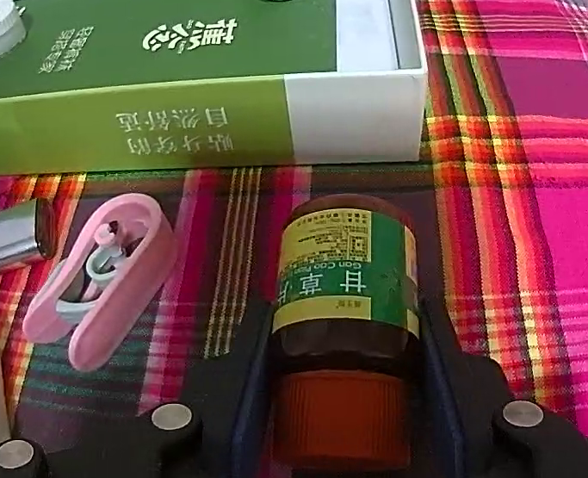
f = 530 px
Is the brown bottle at pixel x=349, y=268 out past 4 centimetres from the camera? Answer yes or no.
Yes
Is the spot at x=6, y=303 out past 9.9 centimetres from the camera? Answer yes or no.
Yes
Is the spot at x=139, y=163 out past 40 centimetres from the camera? Answer yes or no.
No
Is the spot at x=375, y=259 out past 8 centimetres from the camera? Answer yes or no.
Yes
Is the spot at x=407, y=146 out past 11 centimetres from the camera? Answer yes or no.
Yes
